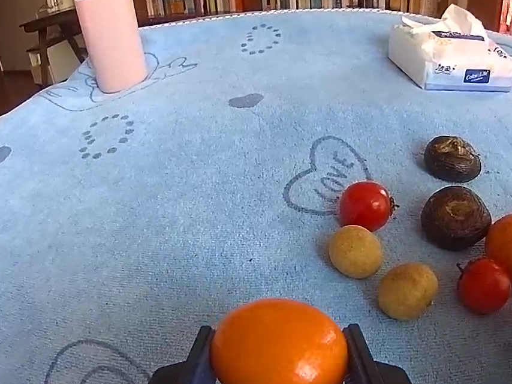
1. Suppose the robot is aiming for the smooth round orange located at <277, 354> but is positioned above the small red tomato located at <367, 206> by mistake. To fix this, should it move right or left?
left
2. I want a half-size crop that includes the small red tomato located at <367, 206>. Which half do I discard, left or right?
left
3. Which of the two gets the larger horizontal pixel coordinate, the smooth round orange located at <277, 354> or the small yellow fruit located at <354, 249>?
the small yellow fruit
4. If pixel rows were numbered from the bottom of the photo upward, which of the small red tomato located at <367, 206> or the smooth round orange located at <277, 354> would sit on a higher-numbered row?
the small red tomato
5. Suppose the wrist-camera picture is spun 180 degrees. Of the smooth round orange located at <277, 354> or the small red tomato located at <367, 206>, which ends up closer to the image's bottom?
the small red tomato
